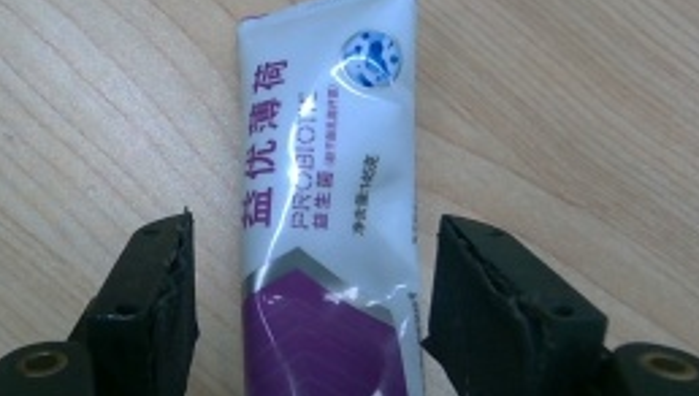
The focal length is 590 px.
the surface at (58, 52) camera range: 5.4 inches.
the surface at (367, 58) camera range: 4.8 inches.
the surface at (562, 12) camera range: 6.3 inches.
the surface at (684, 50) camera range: 6.4 inches.
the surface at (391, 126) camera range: 4.8 inches.
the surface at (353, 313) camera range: 4.6 inches.
